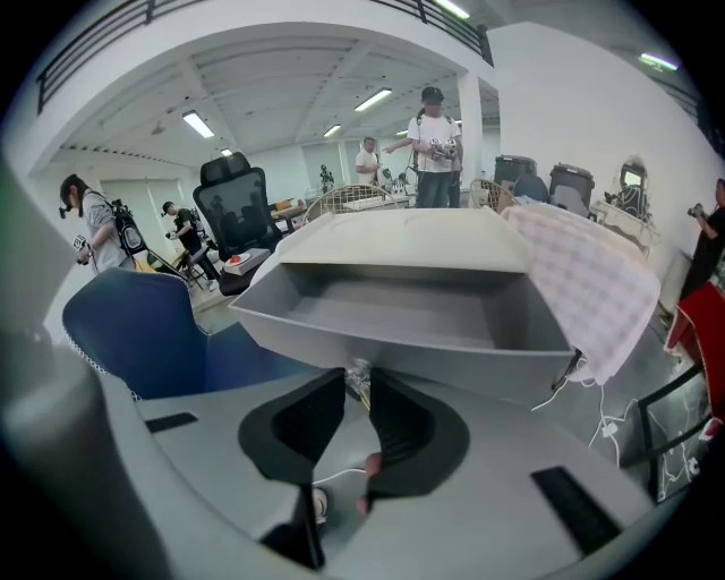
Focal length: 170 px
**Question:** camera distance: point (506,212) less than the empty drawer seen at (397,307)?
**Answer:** no

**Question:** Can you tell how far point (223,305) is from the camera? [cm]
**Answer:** about 163.9cm

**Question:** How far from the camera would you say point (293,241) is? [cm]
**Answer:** about 17.3cm

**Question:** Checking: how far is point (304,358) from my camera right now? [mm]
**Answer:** about 127mm

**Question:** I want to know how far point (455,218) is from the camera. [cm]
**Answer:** about 15.9cm

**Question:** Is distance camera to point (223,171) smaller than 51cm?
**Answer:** no

